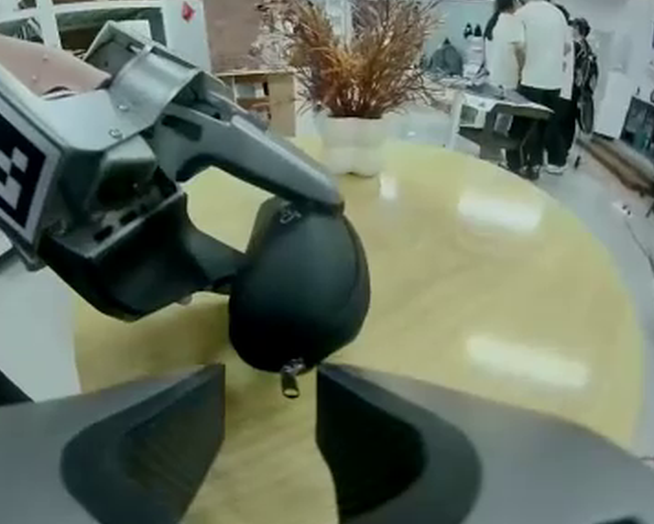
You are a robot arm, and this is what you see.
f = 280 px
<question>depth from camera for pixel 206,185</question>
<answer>0.353 m</answer>
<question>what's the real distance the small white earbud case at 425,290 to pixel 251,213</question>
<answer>Not found</answer>
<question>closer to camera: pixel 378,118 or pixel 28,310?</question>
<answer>Pixel 378,118</answer>
